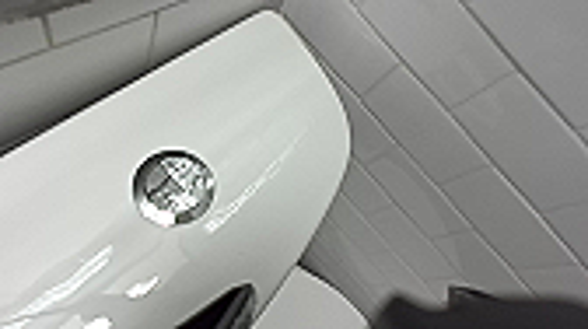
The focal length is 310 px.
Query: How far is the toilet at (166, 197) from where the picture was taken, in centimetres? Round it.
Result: 23 cm
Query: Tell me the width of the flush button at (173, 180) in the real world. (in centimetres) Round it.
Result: 5 cm
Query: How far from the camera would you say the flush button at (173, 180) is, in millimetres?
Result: 238 mm
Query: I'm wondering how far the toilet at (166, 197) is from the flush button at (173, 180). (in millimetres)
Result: 15 mm
